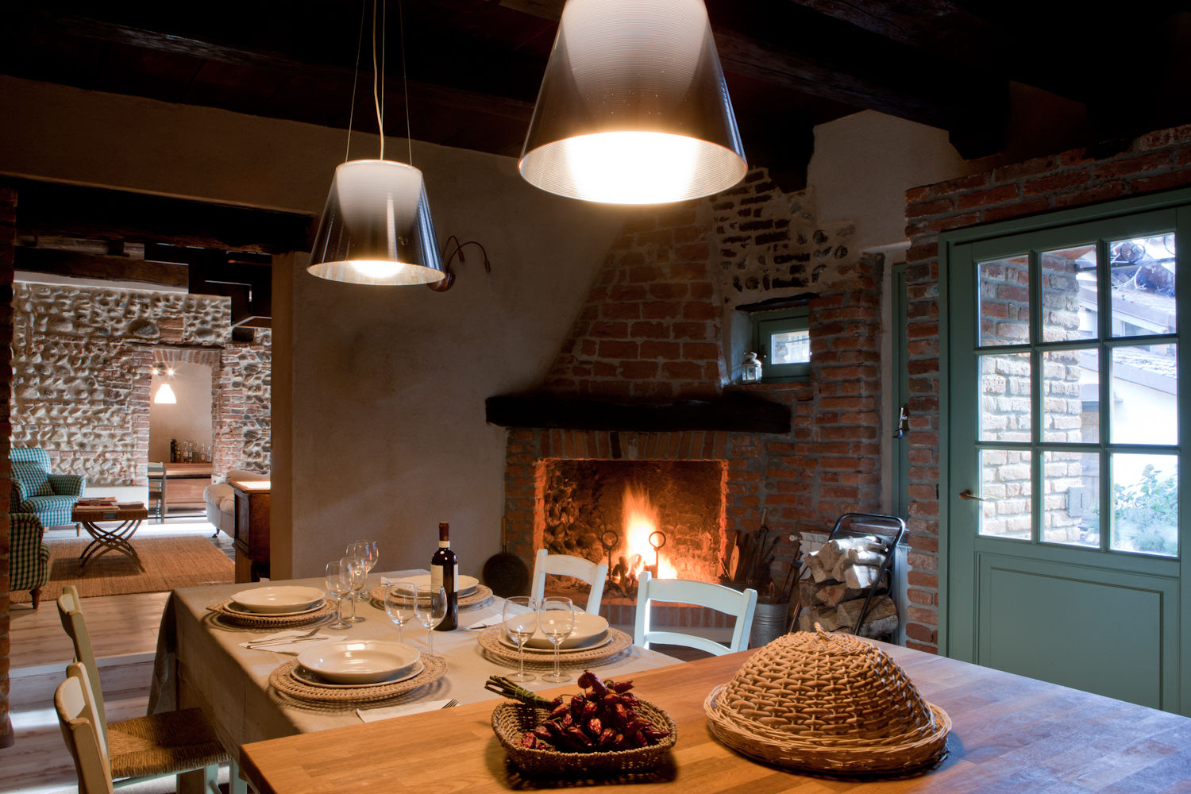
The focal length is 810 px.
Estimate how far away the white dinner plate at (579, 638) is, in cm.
188.6
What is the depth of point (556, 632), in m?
1.648
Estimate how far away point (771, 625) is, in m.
3.918
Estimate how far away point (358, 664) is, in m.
1.712
